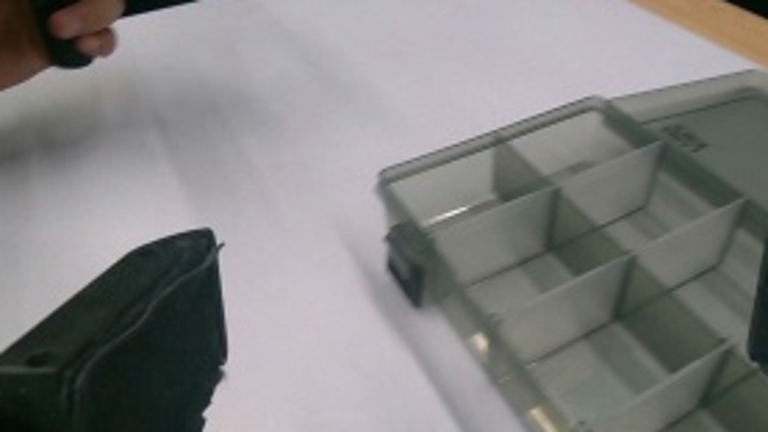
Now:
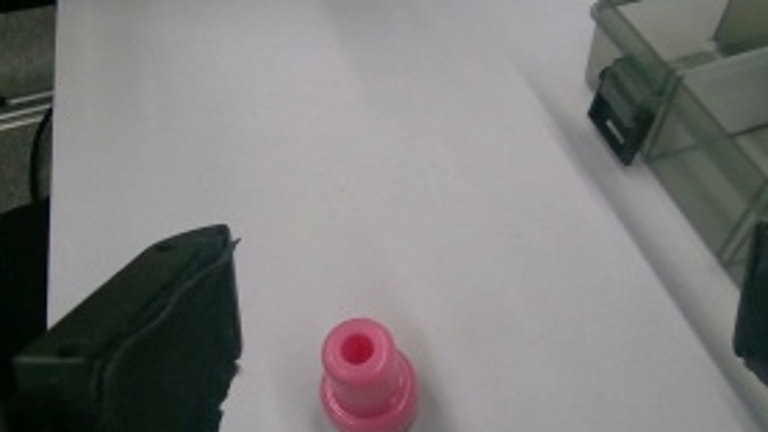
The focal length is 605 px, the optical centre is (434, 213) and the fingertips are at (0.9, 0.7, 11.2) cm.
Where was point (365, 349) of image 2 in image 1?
out of view
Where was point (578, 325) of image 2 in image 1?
out of view
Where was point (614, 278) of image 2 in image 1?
[405, 407]
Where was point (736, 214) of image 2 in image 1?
[483, 343]
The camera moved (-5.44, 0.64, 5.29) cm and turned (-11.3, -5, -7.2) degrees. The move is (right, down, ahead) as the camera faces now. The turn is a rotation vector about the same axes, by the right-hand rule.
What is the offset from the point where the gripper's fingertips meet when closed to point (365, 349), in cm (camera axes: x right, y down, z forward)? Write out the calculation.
Match in image 1: out of view, so can't triangulate
Estimated depth ≈ 14.7 cm
Right of the camera = (x - centre x) * depth / focal length = (365 - 434) * 14.7 / 605 = -1.7 cm
Down from the camera = (y - centre y) * depth / focal length = (349 - 213) * 14.7 / 605 = 3.3 cm
Offset = (right, down, depth) - fingertips = (-1.7, 3.3, 14.7) - (0.9, 0.7, 11.2) = (-2.6, 2.6, 3.5) cm
Between the fingers? no
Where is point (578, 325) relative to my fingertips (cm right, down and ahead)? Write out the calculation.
Match in image 1: out of view, so can't triangulate
Estimated depth ≈ 18.4 cm
Right of the camera = (x - centre x) * depth / focal length = (578 - 434) * 18.4 / 605 = 4.4 cm
Down from the camera = (y - centre y) * depth / focal length = (325 - 213) * 18.4 / 605 = 3.4 cm
Offset = (right, down, depth) - fingertips = (4.4, 3.4, 18.4) - (0.9, 0.7, 11.2) = (3.5, 2.7, 7.2) cm
Between the fingers? no
